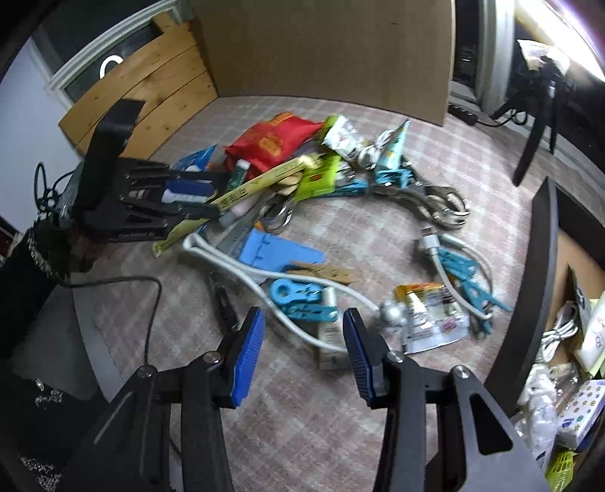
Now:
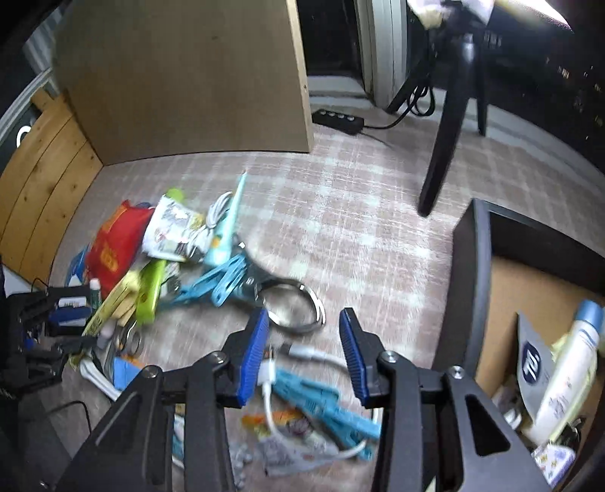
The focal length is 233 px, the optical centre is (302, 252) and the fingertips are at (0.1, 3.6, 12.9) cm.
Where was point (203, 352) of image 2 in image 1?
[366, 233]
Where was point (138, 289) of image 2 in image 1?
[312, 169]
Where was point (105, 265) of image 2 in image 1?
[264, 150]
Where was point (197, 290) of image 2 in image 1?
[376, 179]
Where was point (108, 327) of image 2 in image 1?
[245, 204]
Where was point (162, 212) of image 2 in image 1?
[341, 124]
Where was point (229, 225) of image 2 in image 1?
[400, 147]
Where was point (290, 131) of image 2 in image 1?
[432, 107]
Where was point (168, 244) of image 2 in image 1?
[346, 146]
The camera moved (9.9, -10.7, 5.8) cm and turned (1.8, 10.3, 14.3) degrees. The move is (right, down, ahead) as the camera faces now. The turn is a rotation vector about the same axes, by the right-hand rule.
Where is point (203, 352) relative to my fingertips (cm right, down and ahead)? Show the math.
Same point in image 1: (366, 233)
Lens distortion: too large to triangulate
Estimated depth ~ 17.3 cm
Right of the camera ~ -8.5 cm
Down from the camera ~ 8.6 cm
From the fingertips = (right, down, depth) - fingertips = (-8.5, 8.6, 17.3) - (0.1, 3.6, 12.9) = (-8.6, 5.0, 4.4) cm
Between the fingers? no
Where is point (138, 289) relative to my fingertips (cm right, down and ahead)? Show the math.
Same point in image 1: (312, 169)
Lens distortion: too large to triangulate
Estimated depth ~ 17.5 cm
Right of the camera ~ -15.2 cm
Down from the camera ~ 3.4 cm
From the fingertips = (right, down, depth) - fingertips = (-15.2, 3.4, 17.5) - (0.1, 3.6, 12.9) = (-15.3, -0.2, 4.6) cm
Between the fingers? no
